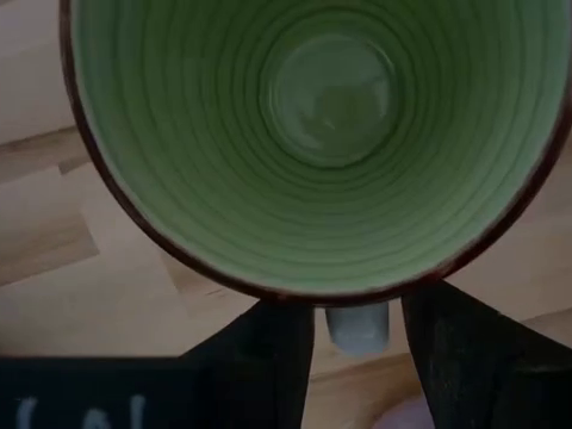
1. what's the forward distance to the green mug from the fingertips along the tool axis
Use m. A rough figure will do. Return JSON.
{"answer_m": 0.04}
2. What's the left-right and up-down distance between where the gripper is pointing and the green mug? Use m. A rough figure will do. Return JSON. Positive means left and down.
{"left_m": 0.01, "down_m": -0.04}
